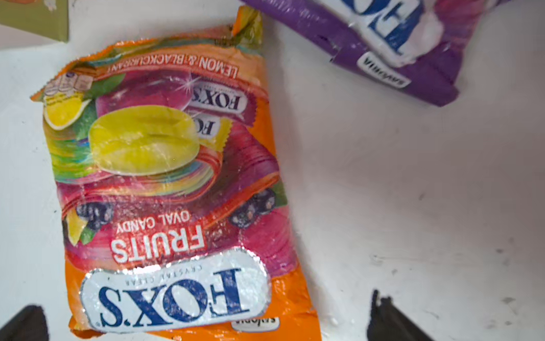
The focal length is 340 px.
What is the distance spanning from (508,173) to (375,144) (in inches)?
2.25

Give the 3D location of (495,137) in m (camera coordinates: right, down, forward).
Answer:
(0.100, -0.016, 0.182)

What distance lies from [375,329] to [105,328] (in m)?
0.132

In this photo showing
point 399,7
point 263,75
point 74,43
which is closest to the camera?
point 399,7

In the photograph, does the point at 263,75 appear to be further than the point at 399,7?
Yes

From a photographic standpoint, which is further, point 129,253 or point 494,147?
point 494,147

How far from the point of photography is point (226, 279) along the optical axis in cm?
16.9

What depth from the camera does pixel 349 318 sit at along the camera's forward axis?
0.193 m

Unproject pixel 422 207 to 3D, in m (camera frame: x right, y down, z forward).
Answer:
(0.069, 0.015, 0.186)

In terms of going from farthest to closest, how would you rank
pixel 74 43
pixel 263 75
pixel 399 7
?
pixel 74 43
pixel 263 75
pixel 399 7

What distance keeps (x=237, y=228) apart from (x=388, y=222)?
0.076 metres

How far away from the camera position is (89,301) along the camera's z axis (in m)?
0.168

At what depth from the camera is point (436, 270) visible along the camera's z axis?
0.619ft

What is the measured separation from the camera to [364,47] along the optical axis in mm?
160

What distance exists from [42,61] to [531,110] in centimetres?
26.3

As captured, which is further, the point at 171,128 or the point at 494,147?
the point at 494,147

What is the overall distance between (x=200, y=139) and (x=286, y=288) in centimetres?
7.7

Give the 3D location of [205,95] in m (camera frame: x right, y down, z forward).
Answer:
(-0.032, -0.033, 0.155)

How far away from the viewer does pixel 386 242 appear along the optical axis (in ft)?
0.620

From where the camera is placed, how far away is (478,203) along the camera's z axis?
185 millimetres

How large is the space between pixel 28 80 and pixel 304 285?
19.9 centimetres

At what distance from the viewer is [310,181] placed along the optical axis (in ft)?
0.618

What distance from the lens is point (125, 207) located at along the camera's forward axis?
154 millimetres
